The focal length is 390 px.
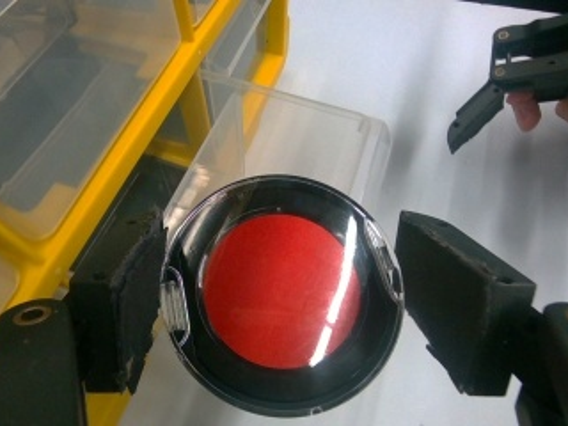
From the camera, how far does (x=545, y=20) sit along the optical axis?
22.3cm

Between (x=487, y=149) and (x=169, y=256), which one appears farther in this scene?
(x=487, y=149)

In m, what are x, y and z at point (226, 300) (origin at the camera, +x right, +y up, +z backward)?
(-0.013, -0.019, -0.083)

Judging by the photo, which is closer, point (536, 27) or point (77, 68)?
point (77, 68)

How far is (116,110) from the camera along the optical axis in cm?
14.2

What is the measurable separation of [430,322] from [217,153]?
135mm

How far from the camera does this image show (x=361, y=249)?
9.0 centimetres

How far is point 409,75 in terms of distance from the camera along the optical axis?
0.345m

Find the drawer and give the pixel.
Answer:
(288,134)

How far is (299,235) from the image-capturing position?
0.090 meters

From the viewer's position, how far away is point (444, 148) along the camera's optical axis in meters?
0.308

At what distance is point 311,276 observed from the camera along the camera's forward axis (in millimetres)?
87

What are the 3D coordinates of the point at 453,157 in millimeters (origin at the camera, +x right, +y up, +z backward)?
(127, 42, -304)

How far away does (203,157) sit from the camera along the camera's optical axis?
0.174 metres

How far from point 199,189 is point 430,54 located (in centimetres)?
27.7

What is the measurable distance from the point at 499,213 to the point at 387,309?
0.235m

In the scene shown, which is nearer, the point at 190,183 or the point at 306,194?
the point at 306,194

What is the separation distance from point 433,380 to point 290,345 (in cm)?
18.2
